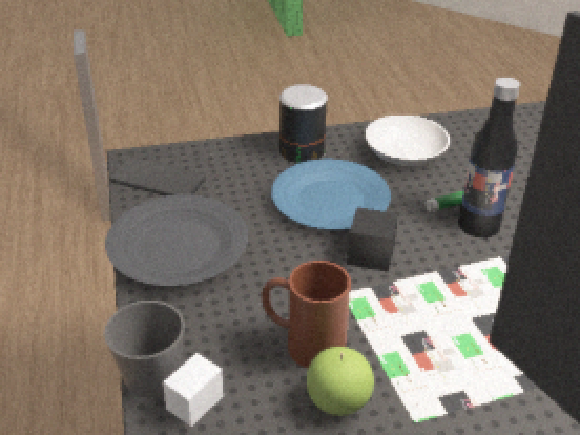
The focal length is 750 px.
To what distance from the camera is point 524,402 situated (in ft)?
2.800

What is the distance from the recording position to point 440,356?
2.967ft

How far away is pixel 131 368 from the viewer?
80.8 cm

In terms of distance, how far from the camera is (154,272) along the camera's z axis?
3.293ft

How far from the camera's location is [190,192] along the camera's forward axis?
1.143 m

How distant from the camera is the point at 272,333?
93.0 cm

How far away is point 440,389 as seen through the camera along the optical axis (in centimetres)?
86.5
